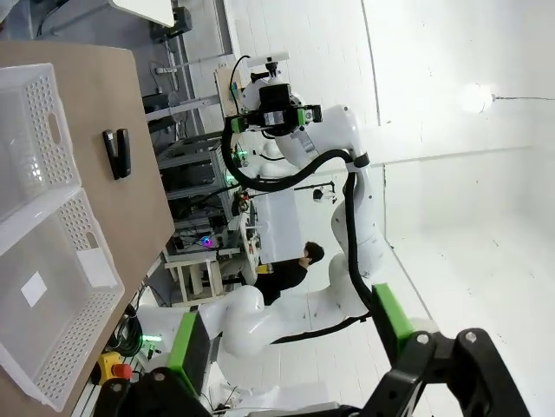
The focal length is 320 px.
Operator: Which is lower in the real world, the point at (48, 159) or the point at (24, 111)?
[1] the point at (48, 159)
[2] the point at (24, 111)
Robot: 2
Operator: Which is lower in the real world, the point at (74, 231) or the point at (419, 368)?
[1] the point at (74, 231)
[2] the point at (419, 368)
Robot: 1
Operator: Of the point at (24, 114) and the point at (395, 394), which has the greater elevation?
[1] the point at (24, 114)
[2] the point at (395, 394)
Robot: 2
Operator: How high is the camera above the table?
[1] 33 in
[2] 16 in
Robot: 2
